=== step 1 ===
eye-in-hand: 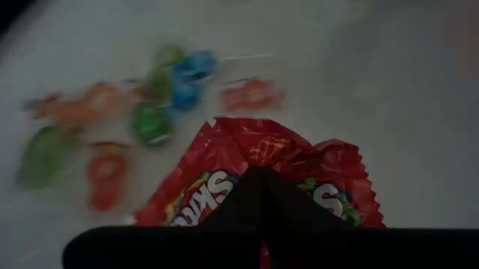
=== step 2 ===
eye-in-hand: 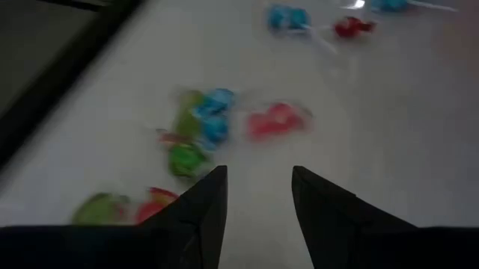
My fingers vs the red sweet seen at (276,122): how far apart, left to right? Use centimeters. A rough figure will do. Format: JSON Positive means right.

{"right_cm": 2}

